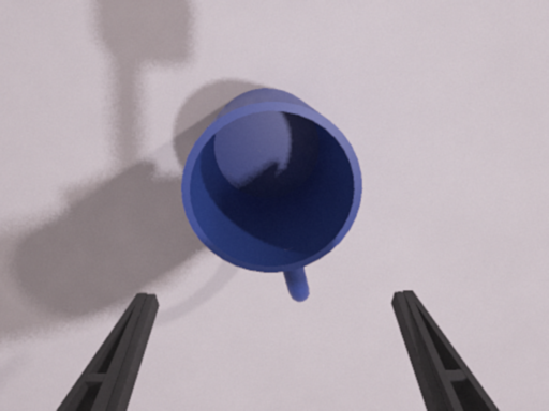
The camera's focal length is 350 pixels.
Relative to the camera, pixel (39, 236) sits at a depth of 221 millimeters.
Between pixel (400, 55) and pixel (214, 300), the nearer to the camera turns out to be pixel (400, 55).
Relative to the camera, the mug at (271, 185) sits at a depth of 212 millimeters.
From the look of it, pixel (428, 88) is 199 millimeters from the camera.
From the viewpoint of this photo, pixel (26, 192) is 210 millimeters away.
Between pixel (366, 325) and pixel (472, 89), the nearer to the camera turns out to be pixel (472, 89).
The vector from pixel (39, 236) to the mug at (271, 185) has a length of 150 millimeters.
Measured in 3D, the distance from pixel (472, 89) to pixel (428, 88) is 26 millimeters.
